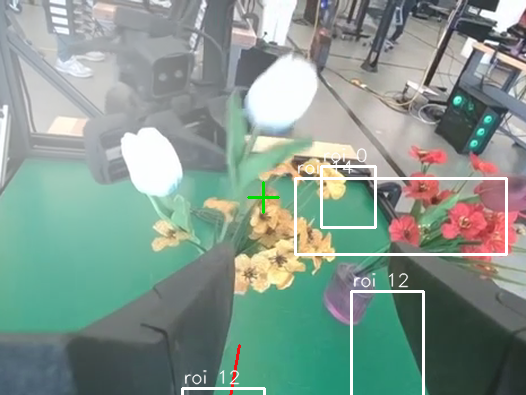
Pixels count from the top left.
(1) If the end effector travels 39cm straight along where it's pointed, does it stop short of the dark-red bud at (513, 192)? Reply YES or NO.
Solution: NO
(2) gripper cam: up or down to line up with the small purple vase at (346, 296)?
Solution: down
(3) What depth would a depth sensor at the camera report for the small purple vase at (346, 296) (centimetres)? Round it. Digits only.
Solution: 53
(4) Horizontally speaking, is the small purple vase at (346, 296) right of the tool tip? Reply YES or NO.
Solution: YES
